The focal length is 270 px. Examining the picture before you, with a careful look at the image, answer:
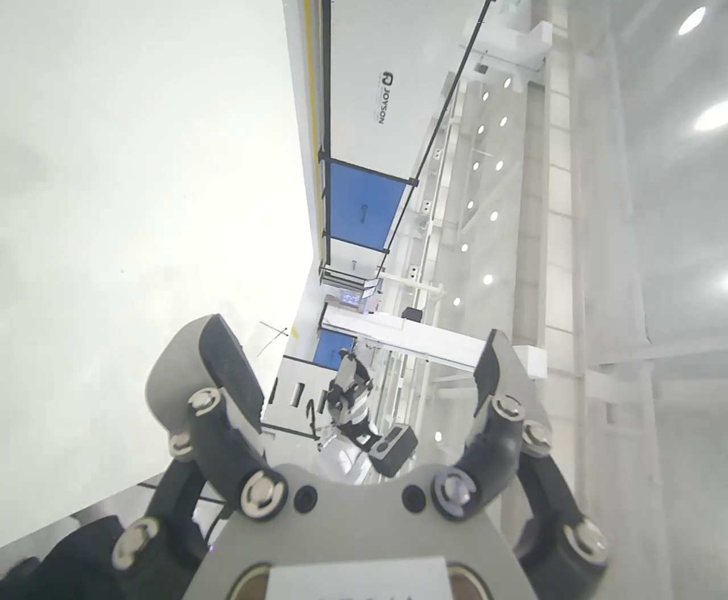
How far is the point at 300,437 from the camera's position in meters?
1.426

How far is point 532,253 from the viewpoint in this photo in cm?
514.5

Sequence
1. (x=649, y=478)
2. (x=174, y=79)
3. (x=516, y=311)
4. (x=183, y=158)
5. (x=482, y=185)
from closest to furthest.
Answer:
(x=174, y=79), (x=183, y=158), (x=649, y=478), (x=516, y=311), (x=482, y=185)

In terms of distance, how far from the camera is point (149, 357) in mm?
257

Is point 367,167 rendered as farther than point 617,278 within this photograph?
No

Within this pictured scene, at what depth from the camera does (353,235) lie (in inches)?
135.26

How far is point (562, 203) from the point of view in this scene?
4865mm

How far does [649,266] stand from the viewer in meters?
3.808

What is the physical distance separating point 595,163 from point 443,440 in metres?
5.973

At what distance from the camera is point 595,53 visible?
15.658 ft

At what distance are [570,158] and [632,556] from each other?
6464mm

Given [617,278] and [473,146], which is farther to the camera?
[473,146]

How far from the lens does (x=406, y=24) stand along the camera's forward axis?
4.979 feet

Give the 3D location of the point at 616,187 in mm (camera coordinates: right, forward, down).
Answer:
(4399, 4325, -2255)

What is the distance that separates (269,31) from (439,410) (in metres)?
5.920

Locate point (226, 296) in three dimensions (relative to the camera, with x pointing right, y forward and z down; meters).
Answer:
(-0.200, 0.378, -0.031)

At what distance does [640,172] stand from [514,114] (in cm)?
313.7

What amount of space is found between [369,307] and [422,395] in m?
2.502

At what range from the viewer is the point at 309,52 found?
5.472 ft

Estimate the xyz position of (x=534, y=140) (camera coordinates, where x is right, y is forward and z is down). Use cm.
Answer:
(372.1, 542.2, -379.1)

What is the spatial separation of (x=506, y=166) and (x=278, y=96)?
7.165 m

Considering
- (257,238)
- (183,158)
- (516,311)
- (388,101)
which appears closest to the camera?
(183,158)

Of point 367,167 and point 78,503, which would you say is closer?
point 78,503
